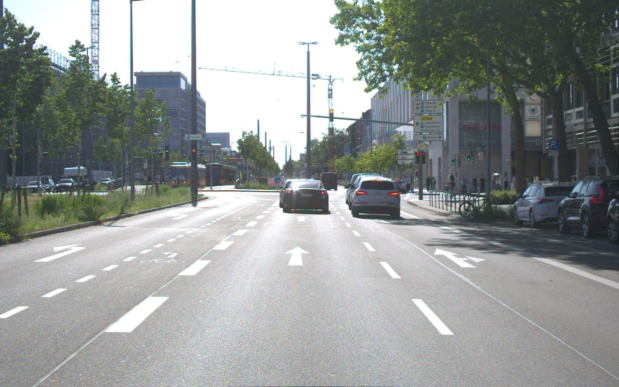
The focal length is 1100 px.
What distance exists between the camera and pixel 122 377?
26.7ft

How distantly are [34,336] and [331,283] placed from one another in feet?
19.6

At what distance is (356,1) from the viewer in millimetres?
52631

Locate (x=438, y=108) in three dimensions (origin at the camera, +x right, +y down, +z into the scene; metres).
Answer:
(8.92, -5.44, 74.85)

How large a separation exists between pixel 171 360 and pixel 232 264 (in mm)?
9232

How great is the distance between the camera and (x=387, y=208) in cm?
4365

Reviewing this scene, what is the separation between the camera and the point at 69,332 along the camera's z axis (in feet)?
33.9

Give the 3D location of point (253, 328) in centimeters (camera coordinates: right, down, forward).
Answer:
(-52, 133, 1062)

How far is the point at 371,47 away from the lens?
2015 inches

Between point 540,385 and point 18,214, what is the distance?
17.8 metres

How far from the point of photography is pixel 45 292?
13.5 m

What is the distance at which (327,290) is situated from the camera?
46.8 feet

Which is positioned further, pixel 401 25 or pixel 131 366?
pixel 401 25

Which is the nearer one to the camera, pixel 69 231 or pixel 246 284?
pixel 246 284

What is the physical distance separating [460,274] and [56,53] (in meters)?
16.9

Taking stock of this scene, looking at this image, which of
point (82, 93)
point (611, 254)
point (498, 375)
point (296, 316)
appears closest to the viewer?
point (498, 375)

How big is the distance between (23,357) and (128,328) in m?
1.82

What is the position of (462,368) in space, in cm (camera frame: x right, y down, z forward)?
(122, 140, 869)

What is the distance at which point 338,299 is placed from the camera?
13280mm

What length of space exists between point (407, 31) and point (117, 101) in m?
12.5

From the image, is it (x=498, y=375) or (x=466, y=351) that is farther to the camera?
(x=466, y=351)

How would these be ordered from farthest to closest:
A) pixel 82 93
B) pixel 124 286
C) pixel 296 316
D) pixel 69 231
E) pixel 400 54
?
pixel 400 54 → pixel 82 93 → pixel 69 231 → pixel 124 286 → pixel 296 316

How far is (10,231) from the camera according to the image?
22670 millimetres
